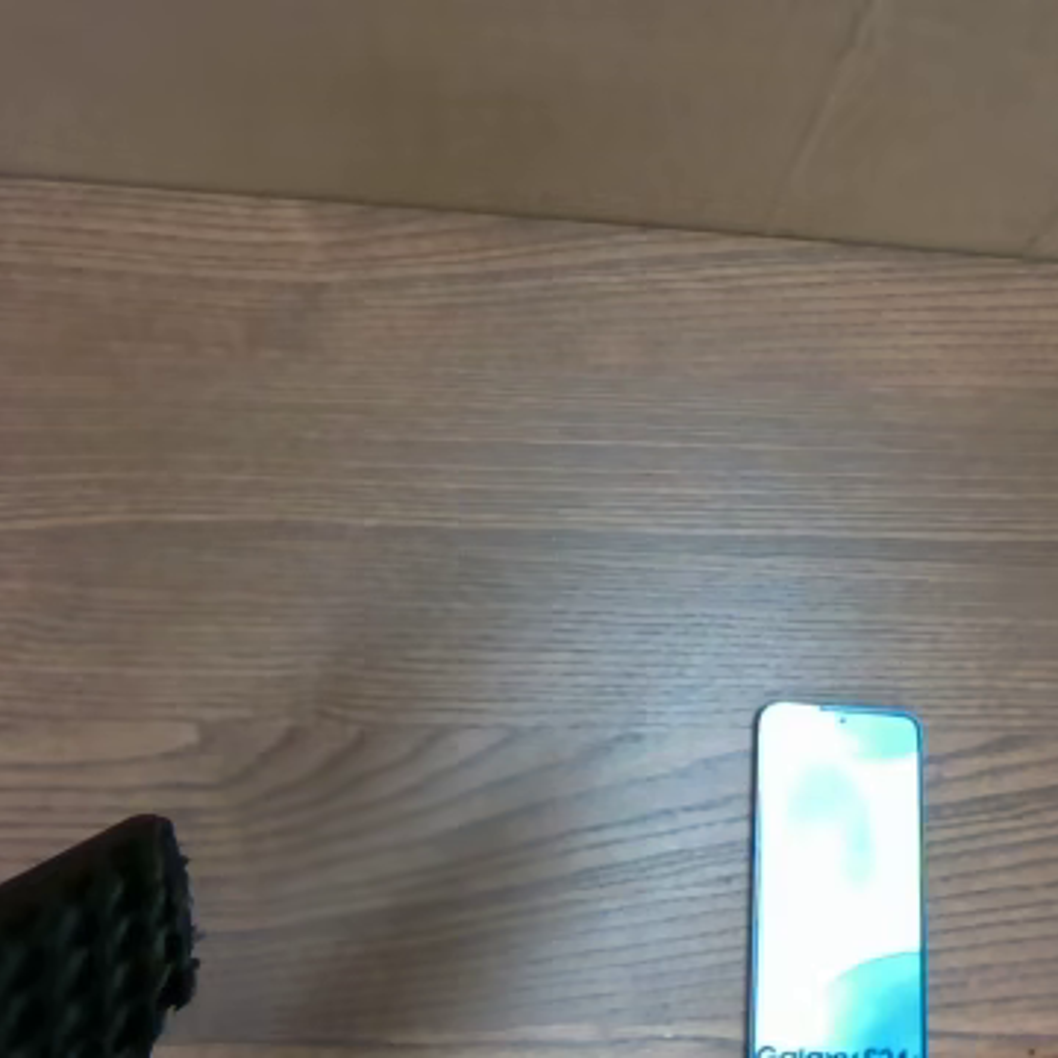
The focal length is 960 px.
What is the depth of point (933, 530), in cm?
47.1
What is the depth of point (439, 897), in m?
0.395
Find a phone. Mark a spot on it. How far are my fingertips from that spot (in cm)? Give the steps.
Where the fingertips would meet: pixel (639, 869), depth ≈ 9.5 cm
Phone: pixel (839, 924), depth ≈ 40.7 cm
Ahead = object depth - fingertip depth = 40.7 - 9.5 = 31.2 cm
Right of the fingertips ≈ 8.2 cm
Down from the fingertips ≈ 13.4 cm
Total distance = √(ahead² + right² + down²) = √(31.2² + 8.2² + 13.4²) = 34.9 cm
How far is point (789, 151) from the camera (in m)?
0.443
